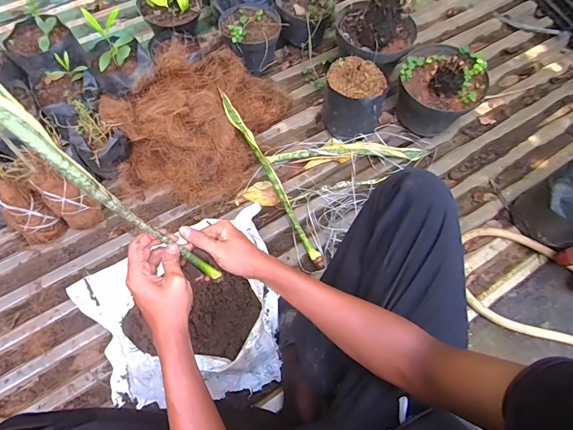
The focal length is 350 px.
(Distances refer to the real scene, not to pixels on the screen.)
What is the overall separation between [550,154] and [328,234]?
70.5 centimetres

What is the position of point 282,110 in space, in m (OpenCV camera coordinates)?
(-0.013, -0.290, 0.984)

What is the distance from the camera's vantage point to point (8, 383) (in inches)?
27.86

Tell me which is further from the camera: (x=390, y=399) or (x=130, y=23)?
(x=130, y=23)

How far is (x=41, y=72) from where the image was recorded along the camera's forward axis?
0.86 m

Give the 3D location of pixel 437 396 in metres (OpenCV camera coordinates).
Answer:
(0.176, 0.212, 0.410)

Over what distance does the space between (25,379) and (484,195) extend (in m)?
1.16

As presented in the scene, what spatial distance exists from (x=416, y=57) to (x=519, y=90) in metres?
0.42

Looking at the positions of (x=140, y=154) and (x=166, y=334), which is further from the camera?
(x=140, y=154)

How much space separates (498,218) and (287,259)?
1.811 ft

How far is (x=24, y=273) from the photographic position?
2.639 feet

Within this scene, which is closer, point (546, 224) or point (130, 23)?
point (546, 224)

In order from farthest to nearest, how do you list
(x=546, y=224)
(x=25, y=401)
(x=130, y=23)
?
(x=130, y=23), (x=546, y=224), (x=25, y=401)

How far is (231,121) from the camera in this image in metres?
0.91

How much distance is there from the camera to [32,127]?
0.32 m

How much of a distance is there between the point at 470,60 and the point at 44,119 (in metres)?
1.07

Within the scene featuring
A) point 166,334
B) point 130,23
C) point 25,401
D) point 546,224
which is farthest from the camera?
point 130,23

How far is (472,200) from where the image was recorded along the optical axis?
95.4cm

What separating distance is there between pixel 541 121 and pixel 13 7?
5.523ft

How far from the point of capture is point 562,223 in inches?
30.51

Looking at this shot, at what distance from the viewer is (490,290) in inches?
32.81

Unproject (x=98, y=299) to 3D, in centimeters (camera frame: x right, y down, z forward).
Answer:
(-40.8, 18.3, 75.1)

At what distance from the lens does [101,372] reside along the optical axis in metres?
0.72
